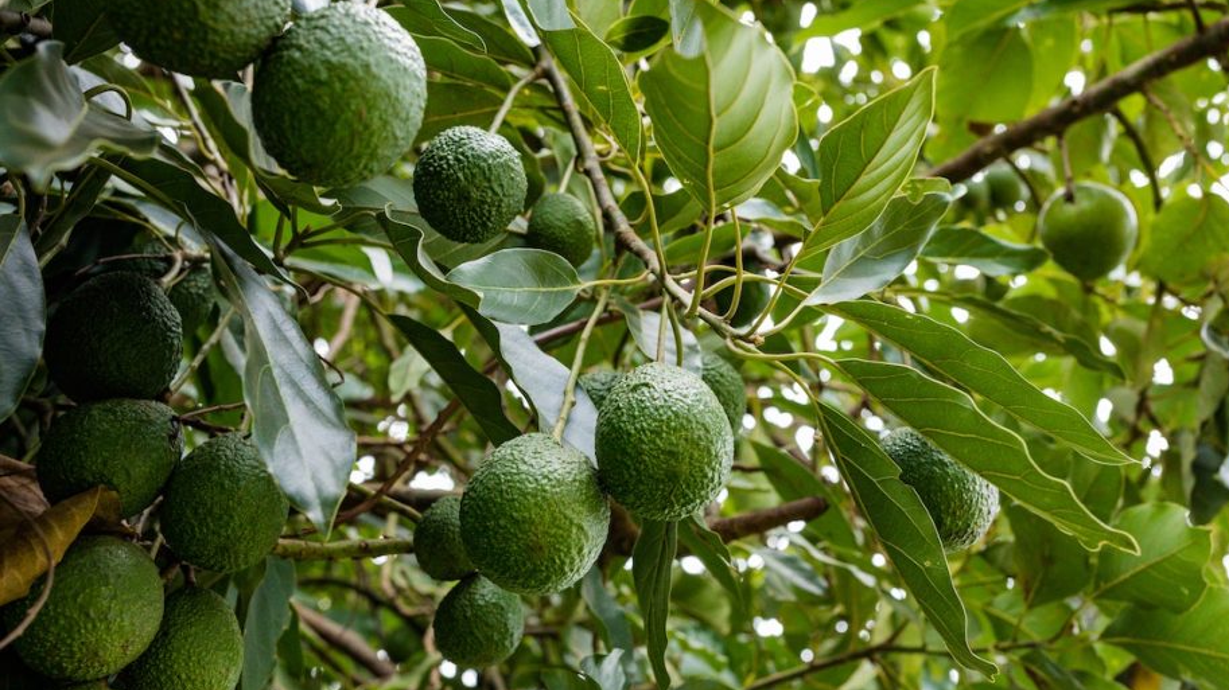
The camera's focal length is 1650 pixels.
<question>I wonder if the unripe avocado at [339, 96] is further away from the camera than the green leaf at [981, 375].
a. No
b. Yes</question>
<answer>a</answer>
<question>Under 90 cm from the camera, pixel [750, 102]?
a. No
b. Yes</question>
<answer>b</answer>
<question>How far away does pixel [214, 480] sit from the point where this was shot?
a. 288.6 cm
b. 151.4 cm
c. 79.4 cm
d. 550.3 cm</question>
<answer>c</answer>
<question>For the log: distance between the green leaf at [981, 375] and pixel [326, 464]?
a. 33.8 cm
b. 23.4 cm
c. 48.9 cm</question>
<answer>a</answer>
